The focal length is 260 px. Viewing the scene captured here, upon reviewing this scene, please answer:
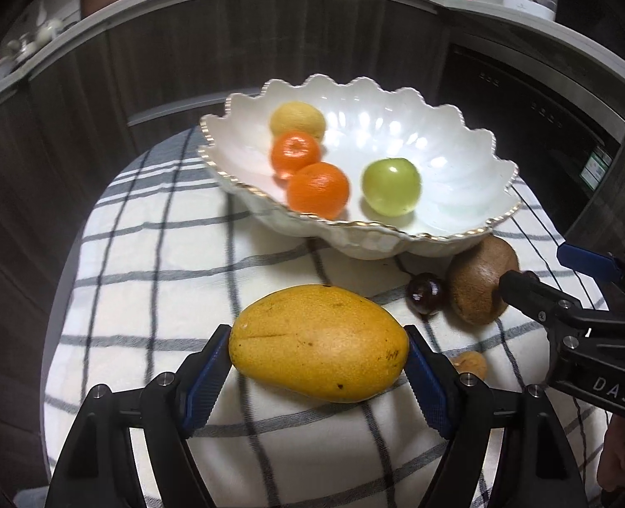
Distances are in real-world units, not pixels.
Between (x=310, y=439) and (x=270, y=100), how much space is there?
1.018 ft

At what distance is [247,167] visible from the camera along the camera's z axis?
213 mm

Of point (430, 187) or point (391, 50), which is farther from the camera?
point (391, 50)

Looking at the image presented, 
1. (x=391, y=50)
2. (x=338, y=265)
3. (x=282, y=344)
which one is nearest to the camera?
(x=282, y=344)

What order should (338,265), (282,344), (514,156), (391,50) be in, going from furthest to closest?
1. (391,50)
2. (514,156)
3. (338,265)
4. (282,344)

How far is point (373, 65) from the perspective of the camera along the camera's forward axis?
594 millimetres

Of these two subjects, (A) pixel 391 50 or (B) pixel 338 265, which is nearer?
(B) pixel 338 265

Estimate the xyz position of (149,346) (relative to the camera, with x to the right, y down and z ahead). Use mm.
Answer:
(-104, 58, 132)

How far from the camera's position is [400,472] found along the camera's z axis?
0.093 m

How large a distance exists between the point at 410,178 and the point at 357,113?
169 mm

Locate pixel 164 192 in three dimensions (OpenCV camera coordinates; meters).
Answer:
(-0.152, -0.064, 0.226)

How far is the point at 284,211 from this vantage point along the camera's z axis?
0.408 feet

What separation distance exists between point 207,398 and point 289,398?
0.195 ft

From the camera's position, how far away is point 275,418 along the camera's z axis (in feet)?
0.374

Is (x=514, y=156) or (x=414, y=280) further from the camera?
(x=514, y=156)

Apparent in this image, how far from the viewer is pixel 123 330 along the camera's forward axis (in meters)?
0.136

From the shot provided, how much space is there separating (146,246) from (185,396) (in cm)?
16.2

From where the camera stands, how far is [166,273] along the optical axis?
0.547 feet

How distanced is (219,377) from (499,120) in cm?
73.4

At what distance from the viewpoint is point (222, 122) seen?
0.201 metres

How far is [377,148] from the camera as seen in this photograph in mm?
282

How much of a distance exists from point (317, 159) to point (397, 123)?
154mm

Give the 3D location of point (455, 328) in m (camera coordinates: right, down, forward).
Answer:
(0.097, 0.050, 0.150)
